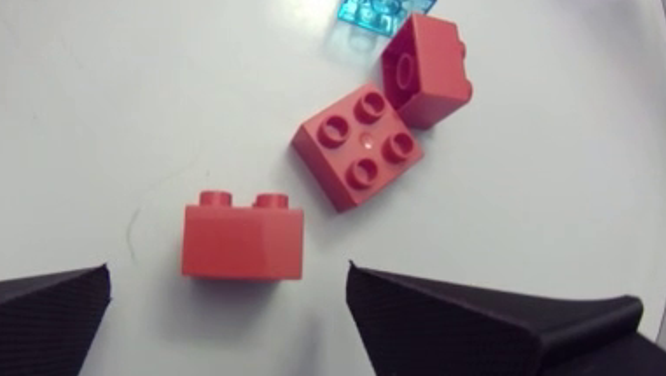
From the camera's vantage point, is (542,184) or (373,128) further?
(542,184)

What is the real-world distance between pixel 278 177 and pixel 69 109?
0.270 ft

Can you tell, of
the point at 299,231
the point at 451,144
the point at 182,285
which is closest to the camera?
the point at 299,231

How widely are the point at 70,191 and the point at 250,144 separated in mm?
67

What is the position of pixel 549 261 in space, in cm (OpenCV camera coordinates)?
(10.5, 3.4, 16.6)

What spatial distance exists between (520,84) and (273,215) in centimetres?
14.6

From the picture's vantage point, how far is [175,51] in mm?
134

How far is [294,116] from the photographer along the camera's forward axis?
142mm

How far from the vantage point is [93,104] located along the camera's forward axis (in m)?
0.122

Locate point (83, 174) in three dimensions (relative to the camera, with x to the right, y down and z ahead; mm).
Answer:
(-86, -4, 118)

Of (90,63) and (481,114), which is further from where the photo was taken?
(481,114)

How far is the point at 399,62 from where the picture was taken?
0.471 ft

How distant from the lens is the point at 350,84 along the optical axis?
5.94 inches

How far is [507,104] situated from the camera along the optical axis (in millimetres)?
173

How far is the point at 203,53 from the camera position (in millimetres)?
137

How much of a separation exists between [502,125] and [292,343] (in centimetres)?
12.8

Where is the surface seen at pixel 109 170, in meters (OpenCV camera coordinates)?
(-0.076, -0.006, 0.121)

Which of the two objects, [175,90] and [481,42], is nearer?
[175,90]

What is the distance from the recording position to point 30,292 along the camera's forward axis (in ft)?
0.183

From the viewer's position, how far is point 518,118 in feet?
0.569

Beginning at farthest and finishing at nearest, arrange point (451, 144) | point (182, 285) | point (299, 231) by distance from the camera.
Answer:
point (451, 144), point (182, 285), point (299, 231)

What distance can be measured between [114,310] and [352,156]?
95mm

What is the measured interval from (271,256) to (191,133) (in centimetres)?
5.9
